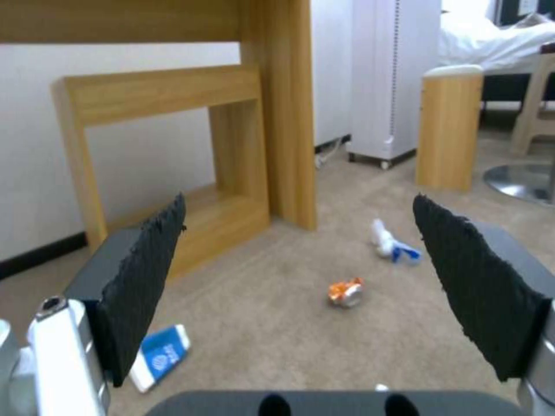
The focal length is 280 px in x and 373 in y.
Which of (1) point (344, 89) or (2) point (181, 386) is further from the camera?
(1) point (344, 89)

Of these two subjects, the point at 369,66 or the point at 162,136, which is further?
the point at 369,66

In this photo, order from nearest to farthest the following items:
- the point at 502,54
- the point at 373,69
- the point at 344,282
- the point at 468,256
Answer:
the point at 468,256 < the point at 344,282 < the point at 373,69 < the point at 502,54

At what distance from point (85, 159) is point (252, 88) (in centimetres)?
54.8

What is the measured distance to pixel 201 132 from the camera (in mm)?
1428

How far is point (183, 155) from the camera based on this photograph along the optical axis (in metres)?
1.38

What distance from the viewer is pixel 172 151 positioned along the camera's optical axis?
1.34 meters

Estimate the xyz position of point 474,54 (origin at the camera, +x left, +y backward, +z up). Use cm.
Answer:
(-152.3, -216.5, 88.1)

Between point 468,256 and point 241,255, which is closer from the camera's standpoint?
point 468,256

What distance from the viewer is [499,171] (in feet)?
4.70

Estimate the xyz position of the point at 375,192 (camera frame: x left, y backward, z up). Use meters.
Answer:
(-0.469, -1.370, 0.044)

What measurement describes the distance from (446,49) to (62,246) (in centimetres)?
278.1

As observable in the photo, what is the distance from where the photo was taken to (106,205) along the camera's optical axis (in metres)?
1.18

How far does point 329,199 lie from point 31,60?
3.990 feet

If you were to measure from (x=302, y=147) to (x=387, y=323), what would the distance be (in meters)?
0.55

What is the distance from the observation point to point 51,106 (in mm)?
1001

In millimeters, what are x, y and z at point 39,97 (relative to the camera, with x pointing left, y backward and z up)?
(853, -973, 282)

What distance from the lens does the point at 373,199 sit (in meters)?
1.32

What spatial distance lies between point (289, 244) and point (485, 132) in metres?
2.07

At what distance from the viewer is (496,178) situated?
135.9 centimetres

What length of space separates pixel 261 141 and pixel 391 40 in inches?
35.51

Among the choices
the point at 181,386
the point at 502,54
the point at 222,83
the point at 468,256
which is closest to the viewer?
the point at 468,256

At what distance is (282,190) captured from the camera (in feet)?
3.85
